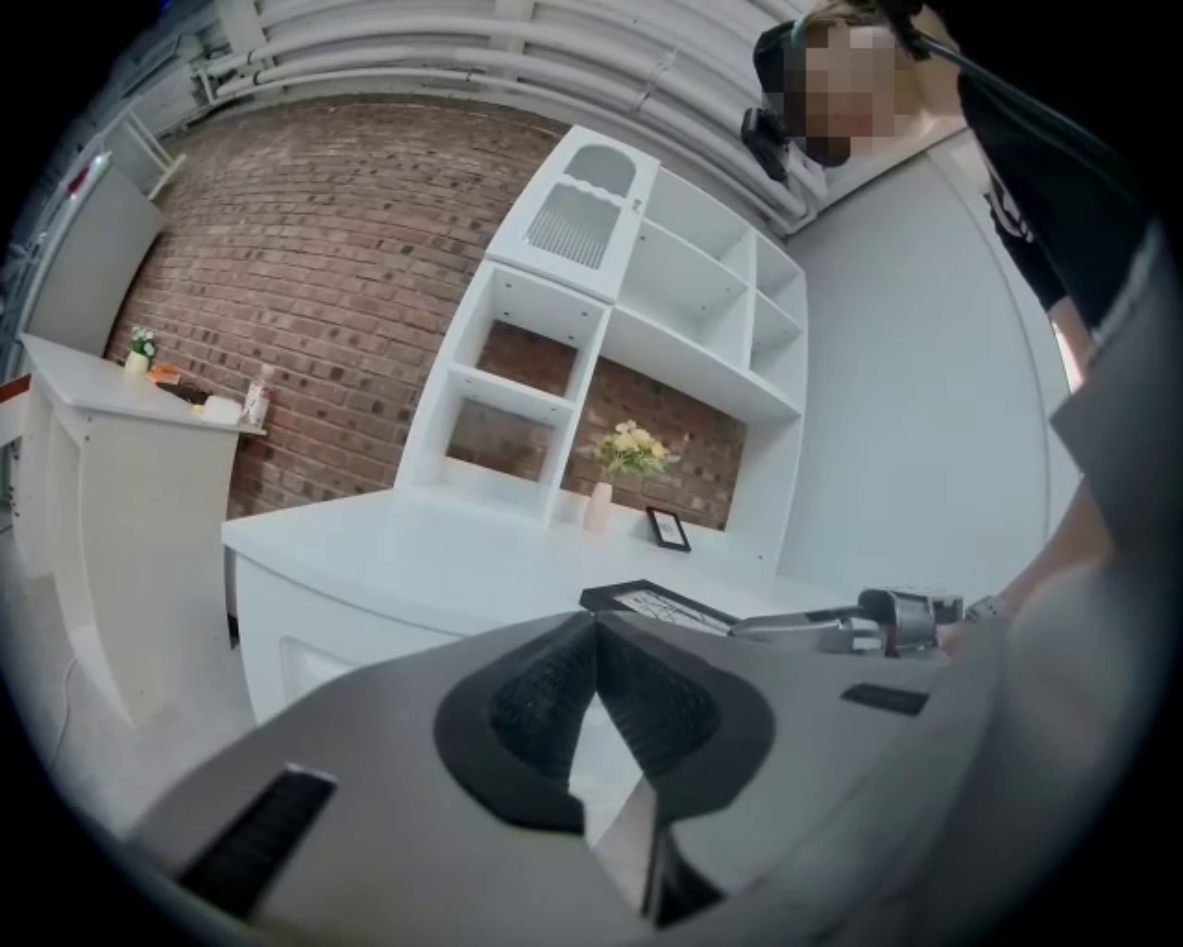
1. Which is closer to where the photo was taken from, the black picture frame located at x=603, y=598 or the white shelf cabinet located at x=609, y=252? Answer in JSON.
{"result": "black picture frame"}
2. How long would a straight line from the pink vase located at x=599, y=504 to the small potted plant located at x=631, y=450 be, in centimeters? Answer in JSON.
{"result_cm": 15.5}
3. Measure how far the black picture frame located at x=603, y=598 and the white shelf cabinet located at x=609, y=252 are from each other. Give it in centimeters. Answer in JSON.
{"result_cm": 68.0}
